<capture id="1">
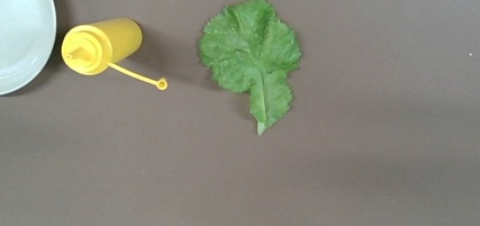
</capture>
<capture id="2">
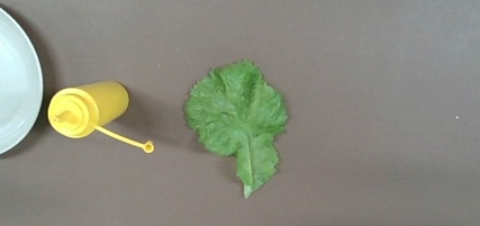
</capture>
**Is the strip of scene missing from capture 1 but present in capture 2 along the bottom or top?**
top

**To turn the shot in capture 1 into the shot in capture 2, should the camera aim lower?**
no

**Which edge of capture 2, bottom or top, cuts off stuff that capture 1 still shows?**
bottom

